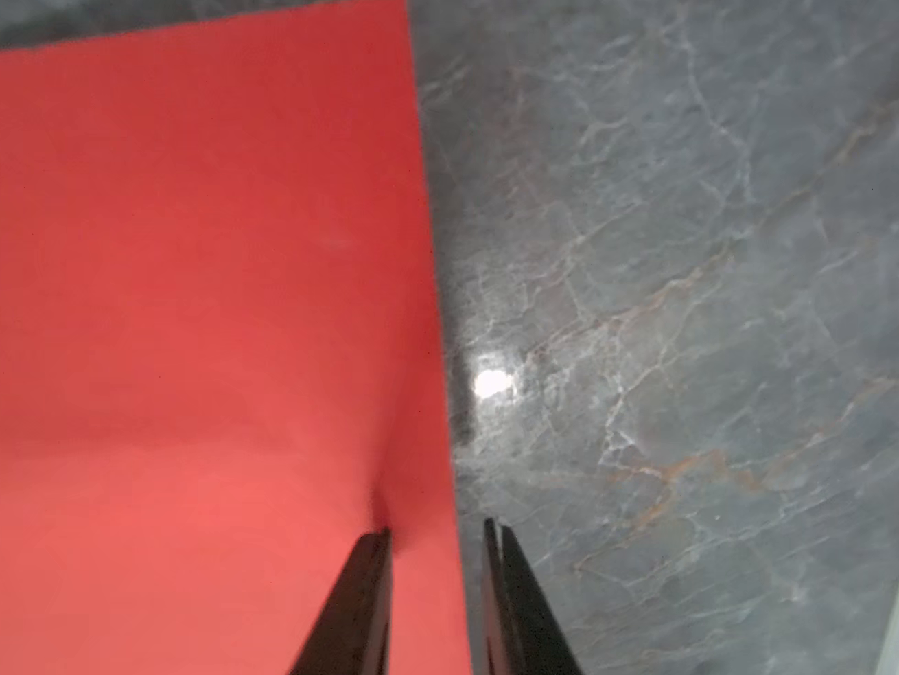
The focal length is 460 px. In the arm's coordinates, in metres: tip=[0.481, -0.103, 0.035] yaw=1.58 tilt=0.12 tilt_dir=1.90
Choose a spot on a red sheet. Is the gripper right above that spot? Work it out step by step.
Red sheet: at (112, 378)
Spot straight below the gripper: (424, 497)
Error right in the picture ≈ -0.060 m
Error up in the picture ≈ 0.039 m
Picture right, in the arm's axes = (cos(yaw), sin(yaw)) = (cos(1.58), sin(1.58)) = (-0.009, 1.000)
Picture up, in the arm's axes = (-sin(yaw), cos(yaw)) = (-1.000, -0.009)
Move = error right · picture right + error up · picture up = -0.060 · (-0.009, 1.000) + 0.039 · (-1.000, -0.009) = (-0.038, -0.060) m
Target = tip + move = (0.481, -0.103) + (-0.038, -0.060) = (0.443, -0.163) m
Length of the move = √((-0.038)² + (-0.060)²) = 0.071 m
Lined up (within 0.02 m)? 0.071 ≥ 0.02, so no
